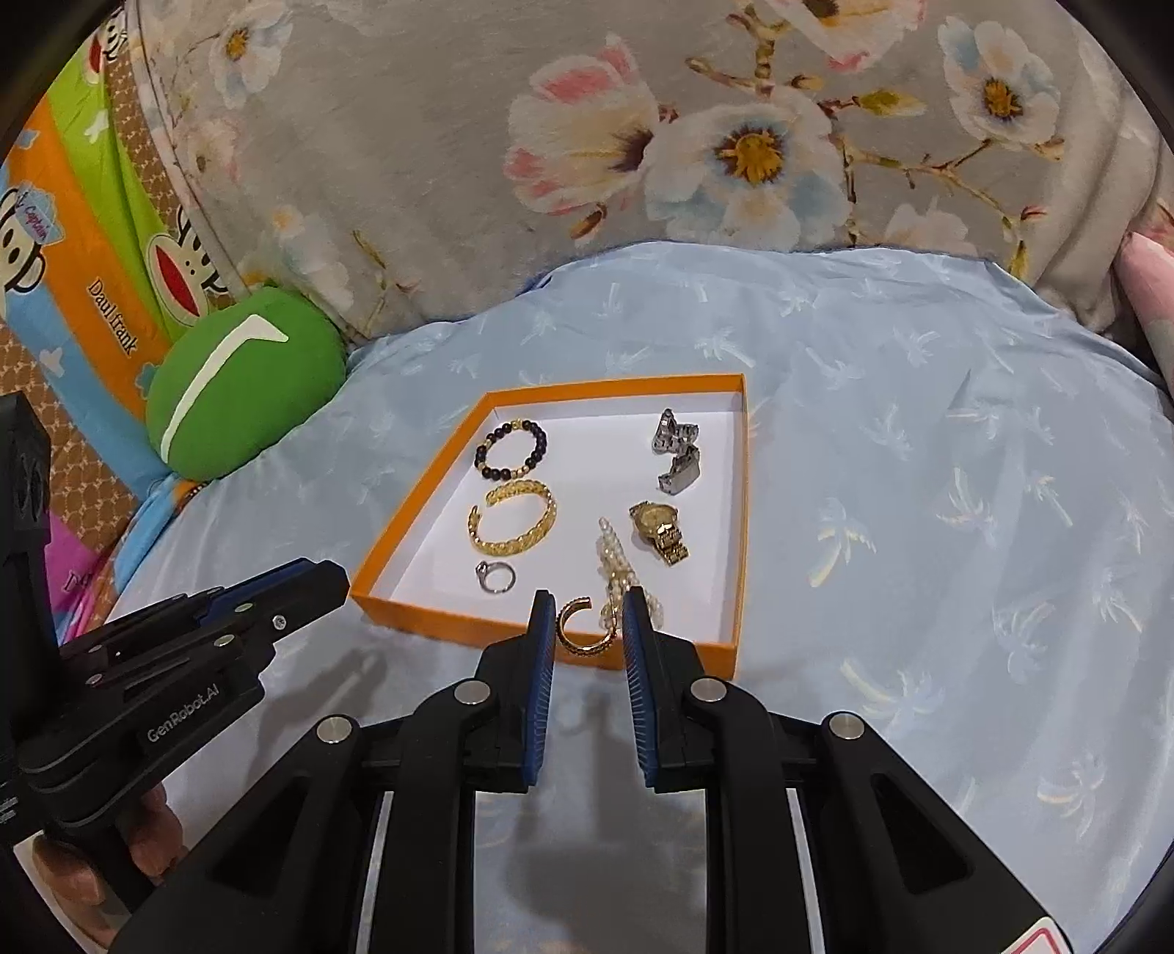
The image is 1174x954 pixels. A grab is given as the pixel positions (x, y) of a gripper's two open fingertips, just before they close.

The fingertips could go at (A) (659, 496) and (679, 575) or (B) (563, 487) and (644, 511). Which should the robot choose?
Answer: A

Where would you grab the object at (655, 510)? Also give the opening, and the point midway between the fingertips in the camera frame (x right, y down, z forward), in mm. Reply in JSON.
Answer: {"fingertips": [[617, 517], [715, 549]], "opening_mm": 61, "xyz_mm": [40, 21, 244]}

